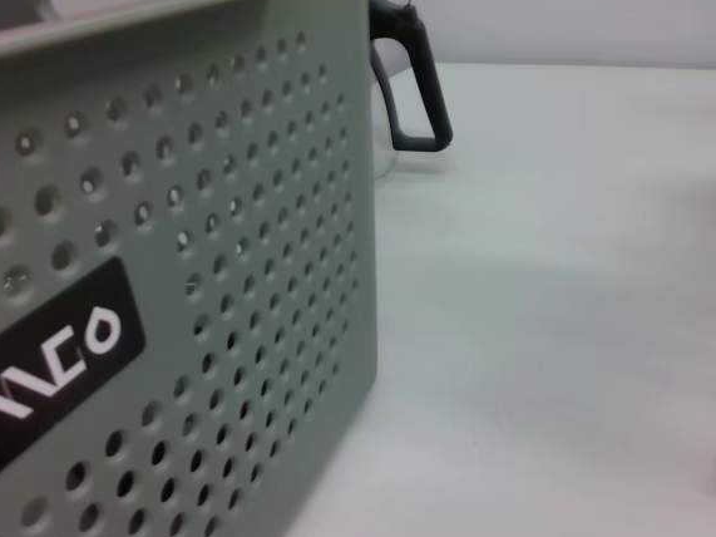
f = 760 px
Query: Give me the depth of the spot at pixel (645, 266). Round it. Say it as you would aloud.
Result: Thirty-eight centimetres.
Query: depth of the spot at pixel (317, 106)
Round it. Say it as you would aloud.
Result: Twenty-one centimetres.
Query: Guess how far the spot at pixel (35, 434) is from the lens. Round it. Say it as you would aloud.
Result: Thirteen centimetres.
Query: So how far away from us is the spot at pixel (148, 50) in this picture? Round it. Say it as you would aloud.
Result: Fourteen centimetres.
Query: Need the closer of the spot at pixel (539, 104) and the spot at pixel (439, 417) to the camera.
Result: The spot at pixel (439, 417).
